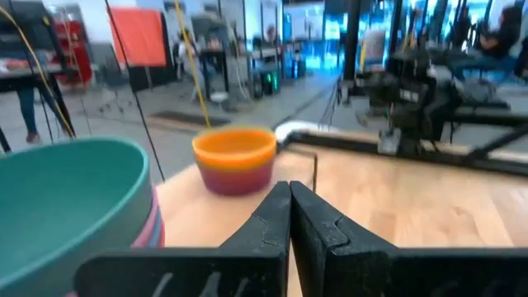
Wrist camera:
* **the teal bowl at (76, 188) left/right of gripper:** left
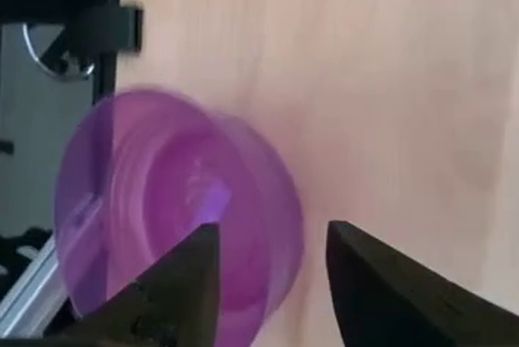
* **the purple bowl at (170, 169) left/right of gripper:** left
